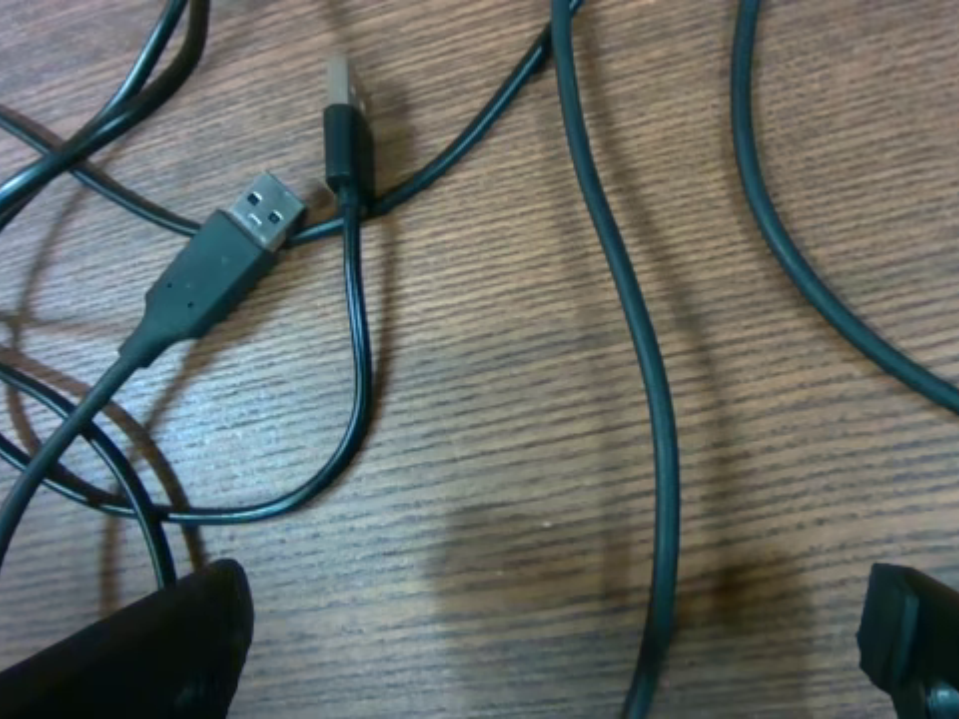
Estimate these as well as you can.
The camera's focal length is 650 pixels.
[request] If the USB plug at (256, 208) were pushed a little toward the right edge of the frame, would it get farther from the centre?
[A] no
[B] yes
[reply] [A]
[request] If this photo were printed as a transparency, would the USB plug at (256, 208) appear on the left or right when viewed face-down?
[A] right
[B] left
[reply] [A]
